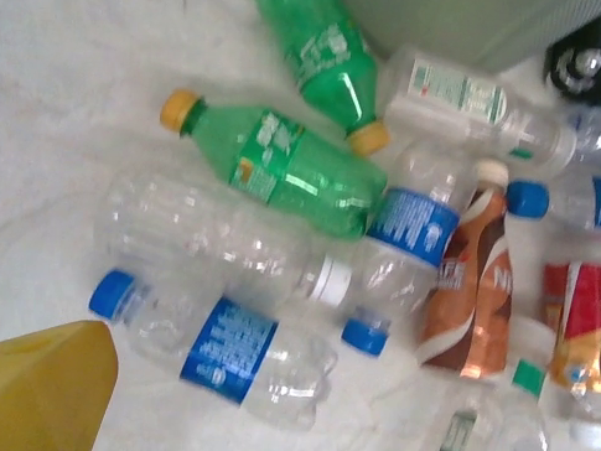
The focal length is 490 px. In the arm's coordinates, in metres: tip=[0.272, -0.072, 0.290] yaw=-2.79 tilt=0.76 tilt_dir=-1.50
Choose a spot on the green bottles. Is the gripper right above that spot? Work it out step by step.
Green bottles: pixel (293, 161)
Where the gripper would land: (261, 311)
Gap right in the image ≈ 0.015 m
Gap up in the image ≈ 0.095 m
Image right, in the arm's axes = (cos(yaw), sin(yaw)) = (cos(-2.79), sin(-2.79)) = (-0.939, -0.344)
Image up, in the arm's axes = (-sin(yaw), cos(yaw)) = (0.344, -0.939)
Move = gap right × image right + gap up × image up = 0.015 × (-0.939, -0.344) + 0.095 × (0.344, -0.939) = (0.019, -0.094) m
Goal = tip + move = (0.272, -0.072) + (0.019, -0.094) = (0.291, -0.166) m
Distance to move = √(0.019² + (-0.094)²) = 0.096 m
Lined up (within 0.02 m)? 0.096 ≥ 0.02, so no
